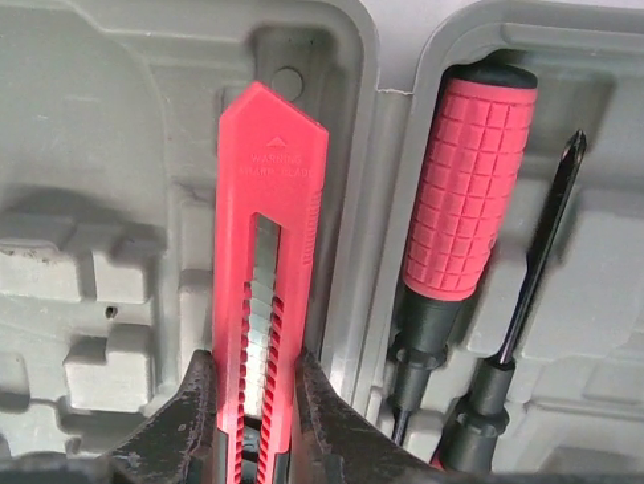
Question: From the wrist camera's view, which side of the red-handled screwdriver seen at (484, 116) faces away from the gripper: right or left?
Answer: Right.

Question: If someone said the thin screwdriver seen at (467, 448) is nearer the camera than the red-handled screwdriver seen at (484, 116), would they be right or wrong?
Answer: Wrong.

